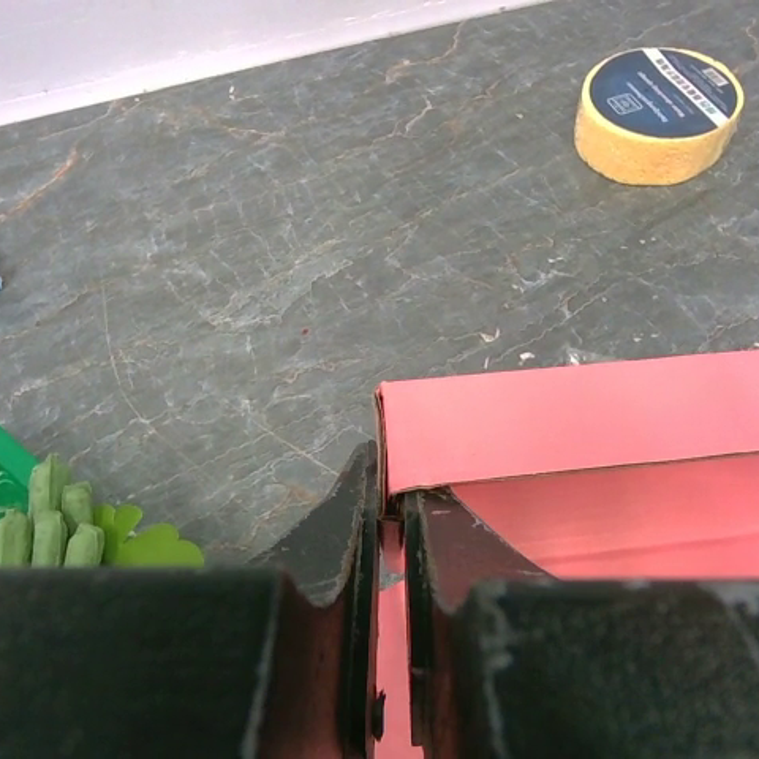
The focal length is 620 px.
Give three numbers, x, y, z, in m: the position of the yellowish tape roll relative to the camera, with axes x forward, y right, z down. (0.400, 0.166, -0.175)
